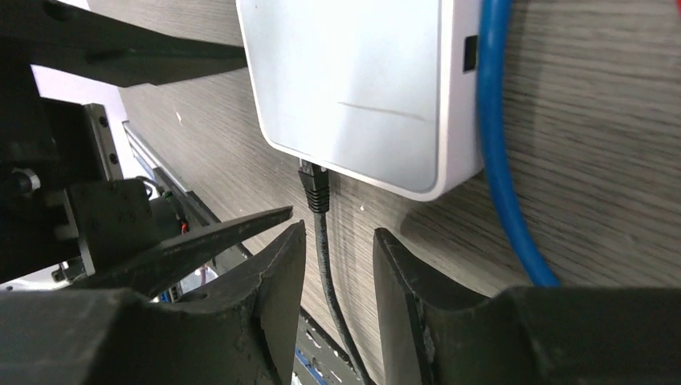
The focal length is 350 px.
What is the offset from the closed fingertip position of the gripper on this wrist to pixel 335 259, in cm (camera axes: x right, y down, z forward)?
(-0.1, 2.2, 5.3)

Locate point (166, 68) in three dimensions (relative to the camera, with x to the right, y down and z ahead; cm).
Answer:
(-8.4, -6.0, 16.5)

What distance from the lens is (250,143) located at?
0.236 m

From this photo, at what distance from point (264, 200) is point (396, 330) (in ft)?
0.625

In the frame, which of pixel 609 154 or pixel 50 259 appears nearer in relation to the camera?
pixel 609 154

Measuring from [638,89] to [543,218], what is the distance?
0.129ft

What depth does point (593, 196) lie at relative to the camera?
8.6 cm

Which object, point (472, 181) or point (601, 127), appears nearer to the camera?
point (601, 127)

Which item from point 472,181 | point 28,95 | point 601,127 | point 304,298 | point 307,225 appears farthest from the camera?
point 304,298

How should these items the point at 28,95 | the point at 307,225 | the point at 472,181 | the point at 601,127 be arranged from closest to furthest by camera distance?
the point at 601,127 < the point at 472,181 < the point at 28,95 < the point at 307,225

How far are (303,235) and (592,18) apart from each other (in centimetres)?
11.3

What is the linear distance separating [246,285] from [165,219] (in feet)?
1.379

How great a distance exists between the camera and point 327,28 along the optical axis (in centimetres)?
10.5

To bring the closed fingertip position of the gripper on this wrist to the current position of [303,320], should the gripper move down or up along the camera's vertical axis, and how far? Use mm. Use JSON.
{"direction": "down", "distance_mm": 87}

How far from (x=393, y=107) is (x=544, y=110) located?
38 millimetres

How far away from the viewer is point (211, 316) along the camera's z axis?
4.9cm

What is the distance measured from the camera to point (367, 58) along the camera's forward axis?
9.7 cm

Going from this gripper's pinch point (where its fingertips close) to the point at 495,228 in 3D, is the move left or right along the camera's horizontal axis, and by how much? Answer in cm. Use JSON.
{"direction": "right", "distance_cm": 5.3}

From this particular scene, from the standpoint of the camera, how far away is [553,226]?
0.097 meters

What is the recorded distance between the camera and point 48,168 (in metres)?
0.149

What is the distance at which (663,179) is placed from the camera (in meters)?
0.075

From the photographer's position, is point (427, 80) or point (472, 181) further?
point (472, 181)

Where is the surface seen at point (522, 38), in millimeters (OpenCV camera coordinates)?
(45, -39, 86)

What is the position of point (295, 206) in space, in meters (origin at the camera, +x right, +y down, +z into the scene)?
(-0.030, 0.008, 0.219)

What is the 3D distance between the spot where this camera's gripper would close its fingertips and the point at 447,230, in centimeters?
4.7

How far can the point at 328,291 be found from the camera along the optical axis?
0.199 meters

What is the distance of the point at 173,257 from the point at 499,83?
0.457 ft
